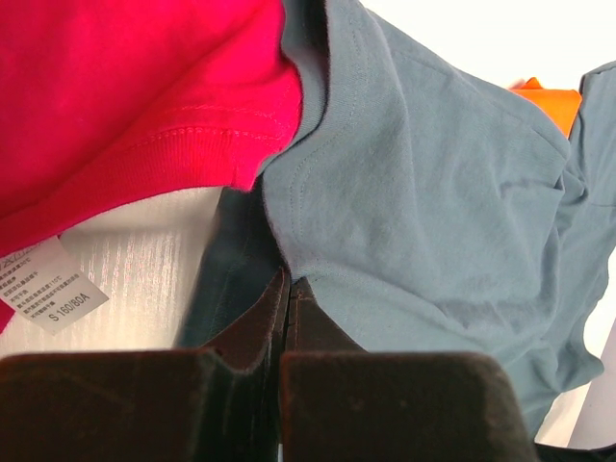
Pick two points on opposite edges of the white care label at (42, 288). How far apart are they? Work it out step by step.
Actual span ≈ 2.5 cm
Edge pixels: (16, 311), (75, 261)
Apparent span = √((75 - 16)² + (311 - 261)²) = 77 px
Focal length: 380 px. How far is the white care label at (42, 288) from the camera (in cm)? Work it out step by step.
Distance from the camera = focal length × actual span / apparent span = 380 × 2.5 / 77 = 12.3 cm
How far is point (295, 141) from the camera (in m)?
0.146
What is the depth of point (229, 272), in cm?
17.6
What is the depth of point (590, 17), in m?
0.320
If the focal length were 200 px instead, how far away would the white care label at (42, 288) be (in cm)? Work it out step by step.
Distance from the camera = focal length × actual span / apparent span = 200 × 2.5 / 77 = 6.5 cm
